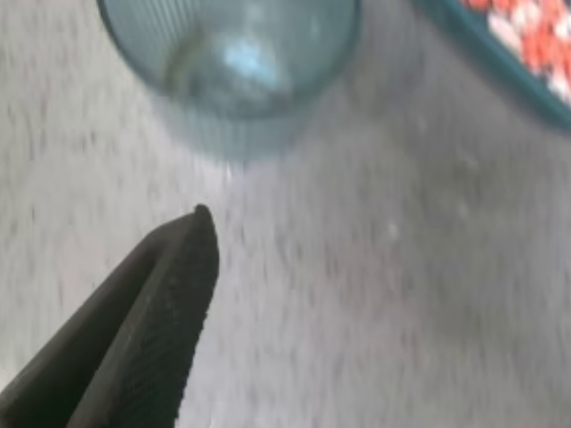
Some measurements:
What depth does the camera see the surface at column 242, row 193 at? A rough figure will do.
32cm.
How far from the camera would you say the surface at column 83, row 113 is? A rough figure will do.
33cm.
The surface at column 525, row 250 is how far from the camera? A rough figure will do.
33cm.
I want to know how far the surface at column 83, row 113 is from the surface at column 525, row 250. A rough figure will do.
23cm.
Measure how far the surface at column 332, row 222 and the surface at column 481, row 322 are from each other. A rough figure will do.
9cm.
Taking 13cm as the threshold, is the surface at column 39, row 332 beyond it from the camera? (Y/N)
Y.
Is the surface at column 332, row 222 nearer than 81cm to the camera or not? (Y/N)
Y.
Taking depth into account, what's the distance between the surface at column 73, row 117 and the surface at column 242, row 193? A rough figure will do.
8cm.
